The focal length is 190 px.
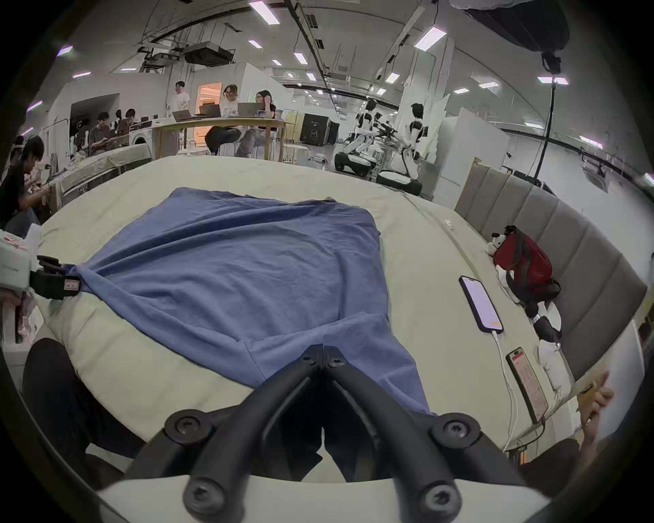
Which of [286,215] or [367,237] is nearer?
[367,237]

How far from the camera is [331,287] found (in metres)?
0.292

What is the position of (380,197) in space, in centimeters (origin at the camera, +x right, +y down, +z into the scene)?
(22.9, -27.1, 77.7)

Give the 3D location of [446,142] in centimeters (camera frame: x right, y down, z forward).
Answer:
(191.1, -190.3, 233.7)

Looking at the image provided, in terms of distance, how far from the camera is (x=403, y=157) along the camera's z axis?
98.94 inches

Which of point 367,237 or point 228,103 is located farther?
point 228,103

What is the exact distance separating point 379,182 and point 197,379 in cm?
305.8

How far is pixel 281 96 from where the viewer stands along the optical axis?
19.430 feet

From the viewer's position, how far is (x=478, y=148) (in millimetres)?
2012

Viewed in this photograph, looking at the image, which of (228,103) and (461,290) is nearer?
(461,290)

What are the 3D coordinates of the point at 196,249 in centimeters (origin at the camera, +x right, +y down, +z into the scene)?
(-22.5, -2.2, 28.4)

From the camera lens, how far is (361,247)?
0.369 meters

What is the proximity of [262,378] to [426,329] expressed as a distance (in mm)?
243

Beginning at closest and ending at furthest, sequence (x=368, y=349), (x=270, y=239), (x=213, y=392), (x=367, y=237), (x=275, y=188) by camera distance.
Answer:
(x=213, y=392) → (x=368, y=349) → (x=270, y=239) → (x=367, y=237) → (x=275, y=188)

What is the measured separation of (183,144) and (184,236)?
305.8cm

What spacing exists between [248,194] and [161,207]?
0.248 metres

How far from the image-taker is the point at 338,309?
26.3cm

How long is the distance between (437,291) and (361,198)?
46.4 cm

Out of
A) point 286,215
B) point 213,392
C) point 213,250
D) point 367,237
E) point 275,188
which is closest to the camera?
point 213,392

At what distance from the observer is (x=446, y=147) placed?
2340 mm

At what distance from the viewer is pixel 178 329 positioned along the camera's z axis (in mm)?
169

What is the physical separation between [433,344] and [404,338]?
0.166 feet

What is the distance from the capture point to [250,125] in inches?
57.39
